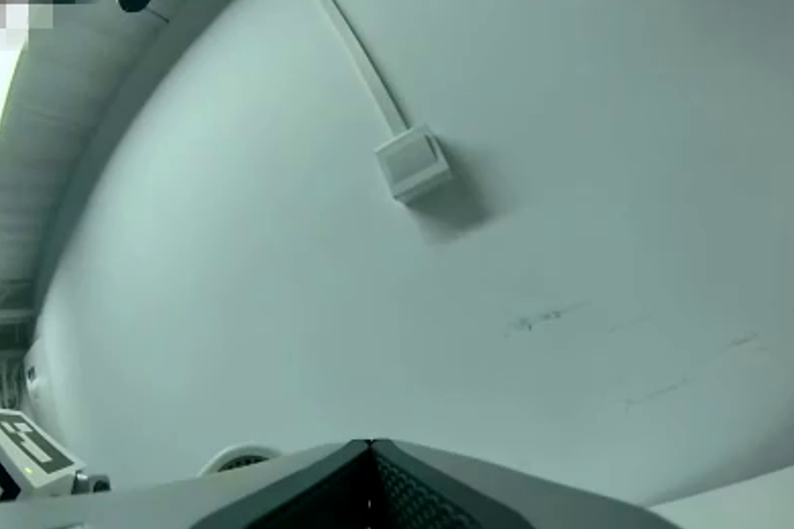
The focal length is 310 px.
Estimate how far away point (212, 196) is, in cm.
62.3
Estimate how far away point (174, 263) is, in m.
0.697
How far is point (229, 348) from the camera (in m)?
0.605
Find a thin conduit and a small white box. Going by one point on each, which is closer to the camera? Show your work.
Thin conduit: pixel (343, 27), depth ≈ 47.0 cm
Small white box: pixel (412, 163), depth ≈ 38.3 cm
Compare the depths: 38.3 < 47.0
Closer to the camera: small white box
